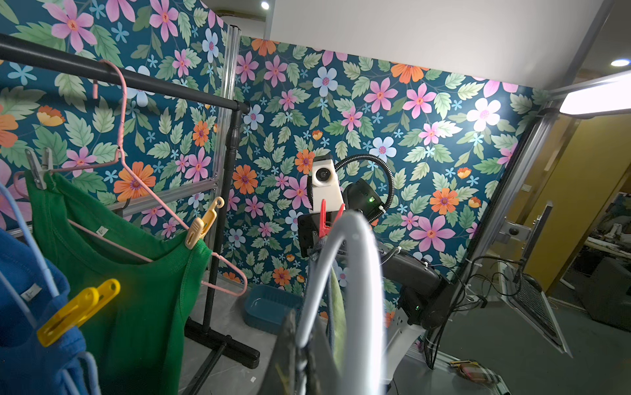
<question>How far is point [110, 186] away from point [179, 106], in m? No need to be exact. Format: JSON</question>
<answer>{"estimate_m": 0.29}</answer>
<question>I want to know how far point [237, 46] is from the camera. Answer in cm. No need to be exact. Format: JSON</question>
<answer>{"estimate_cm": 82}</answer>
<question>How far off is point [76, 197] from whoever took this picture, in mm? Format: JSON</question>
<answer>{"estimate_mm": 331}</answer>
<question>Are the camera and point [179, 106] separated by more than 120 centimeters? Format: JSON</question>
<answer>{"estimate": false}</answer>
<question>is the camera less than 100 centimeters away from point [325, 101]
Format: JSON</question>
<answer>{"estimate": true}</answer>
